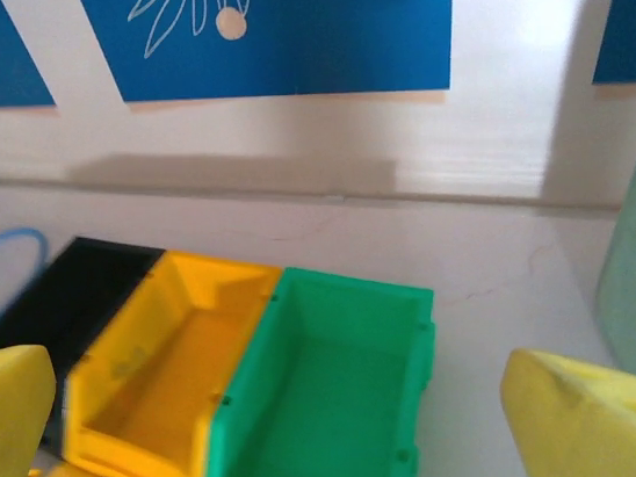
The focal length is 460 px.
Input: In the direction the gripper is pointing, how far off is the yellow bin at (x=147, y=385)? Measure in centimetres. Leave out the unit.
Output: 21.7
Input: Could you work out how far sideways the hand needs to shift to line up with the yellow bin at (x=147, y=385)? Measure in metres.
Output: left: 0.114
